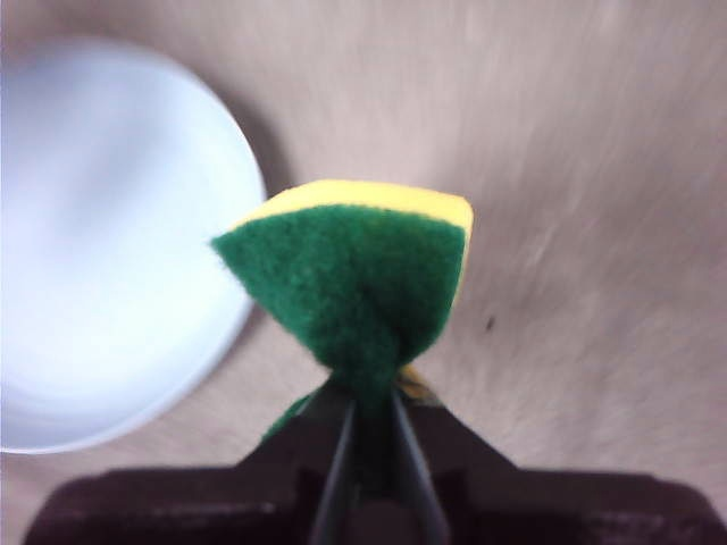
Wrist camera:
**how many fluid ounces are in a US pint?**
A US pint is 16 US fluid ounces.

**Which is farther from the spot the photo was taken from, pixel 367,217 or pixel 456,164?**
In this photo, of pixel 367,217 and pixel 456,164, the more distant one is pixel 456,164.

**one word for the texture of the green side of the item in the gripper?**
Fuzzy

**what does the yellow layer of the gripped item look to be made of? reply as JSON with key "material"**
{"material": "foam"}

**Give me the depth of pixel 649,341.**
The estimated depth of pixel 649,341 from the camera is 24.5 cm.

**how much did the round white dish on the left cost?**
Can't tell what the dish cost from a photo.

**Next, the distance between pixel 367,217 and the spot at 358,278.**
As the crow flies, pixel 367,217 to the spot at 358,278 is 1.3 cm.

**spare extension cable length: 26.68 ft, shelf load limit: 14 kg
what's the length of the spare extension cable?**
The spare extension cable is 26.68 ft long.

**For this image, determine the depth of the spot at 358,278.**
The spot at 358,278 has a depth from the camera of 10.9 cm.

